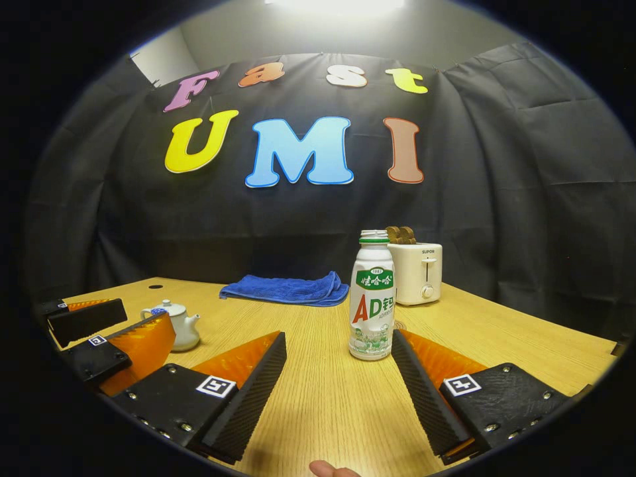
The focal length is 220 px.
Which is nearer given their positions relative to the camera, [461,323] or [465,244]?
[461,323]

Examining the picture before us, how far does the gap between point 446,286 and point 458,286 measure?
0.410 feet

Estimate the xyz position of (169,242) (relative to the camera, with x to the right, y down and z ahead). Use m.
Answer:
(-0.576, 0.011, 0.671)

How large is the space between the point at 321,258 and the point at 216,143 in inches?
24.82

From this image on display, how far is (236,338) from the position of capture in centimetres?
29.8

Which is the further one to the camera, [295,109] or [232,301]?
[295,109]

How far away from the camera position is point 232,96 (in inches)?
26.90

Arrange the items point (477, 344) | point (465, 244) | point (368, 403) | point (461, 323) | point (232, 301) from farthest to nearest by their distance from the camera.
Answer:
point (465, 244) → point (232, 301) → point (461, 323) → point (477, 344) → point (368, 403)

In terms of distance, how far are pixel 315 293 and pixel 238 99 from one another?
92.0 centimetres

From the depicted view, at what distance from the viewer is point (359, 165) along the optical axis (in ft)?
2.183

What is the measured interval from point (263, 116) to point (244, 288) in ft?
2.269

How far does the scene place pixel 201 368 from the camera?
8.3 centimetres

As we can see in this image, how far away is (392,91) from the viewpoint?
0.678 m

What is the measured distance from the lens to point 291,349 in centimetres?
27.5

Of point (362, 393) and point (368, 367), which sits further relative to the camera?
point (368, 367)

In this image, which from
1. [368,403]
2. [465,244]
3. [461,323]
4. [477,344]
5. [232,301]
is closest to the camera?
[368,403]

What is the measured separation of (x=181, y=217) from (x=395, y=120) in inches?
36.06

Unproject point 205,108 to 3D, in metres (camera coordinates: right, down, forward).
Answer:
(-0.527, -0.662, 0.680)

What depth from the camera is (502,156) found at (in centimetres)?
50.9

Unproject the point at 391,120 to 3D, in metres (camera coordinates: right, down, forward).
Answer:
(0.271, -0.526, 0.675)

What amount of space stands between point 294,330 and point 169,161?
85.2 centimetres

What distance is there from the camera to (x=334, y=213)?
2.178 feet

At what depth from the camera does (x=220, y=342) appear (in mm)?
279
